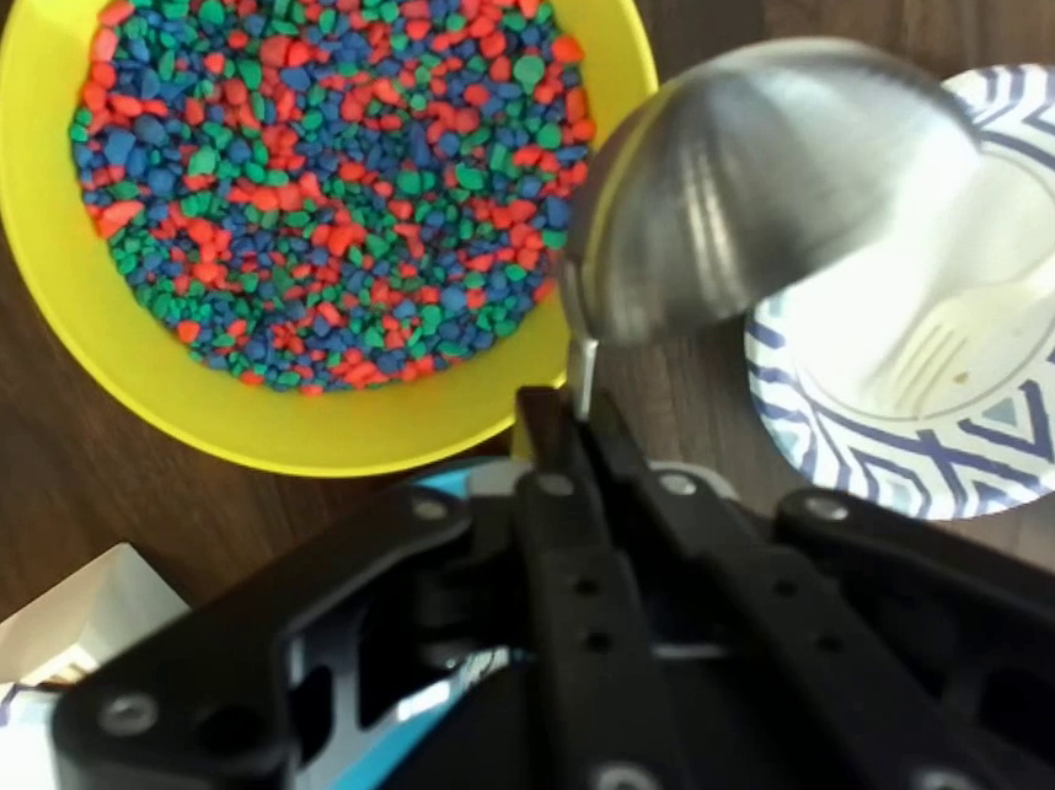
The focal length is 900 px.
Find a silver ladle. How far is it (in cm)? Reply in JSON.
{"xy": [803, 140], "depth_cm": 12.6}
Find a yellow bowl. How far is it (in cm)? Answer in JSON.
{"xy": [355, 431], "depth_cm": 27.6}
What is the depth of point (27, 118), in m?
0.237
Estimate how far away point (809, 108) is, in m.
0.127
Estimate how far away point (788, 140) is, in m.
0.127
